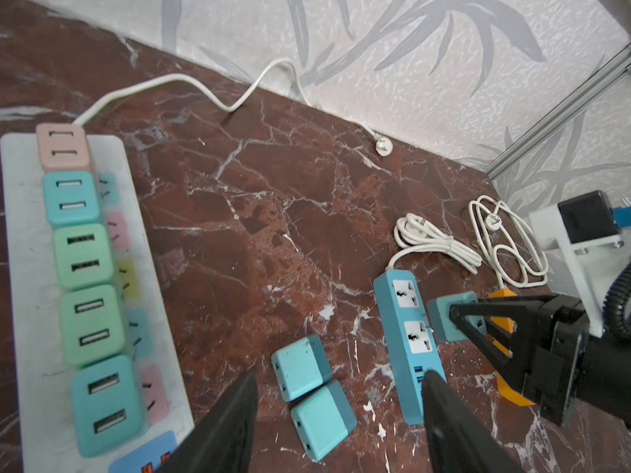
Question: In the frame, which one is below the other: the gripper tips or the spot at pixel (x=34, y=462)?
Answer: the spot at pixel (x=34, y=462)

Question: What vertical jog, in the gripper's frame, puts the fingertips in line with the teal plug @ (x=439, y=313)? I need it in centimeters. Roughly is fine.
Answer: down: 11cm

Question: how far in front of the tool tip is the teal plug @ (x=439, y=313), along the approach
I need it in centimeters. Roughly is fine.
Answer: approx. 15cm

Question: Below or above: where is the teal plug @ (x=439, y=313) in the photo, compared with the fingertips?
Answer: above

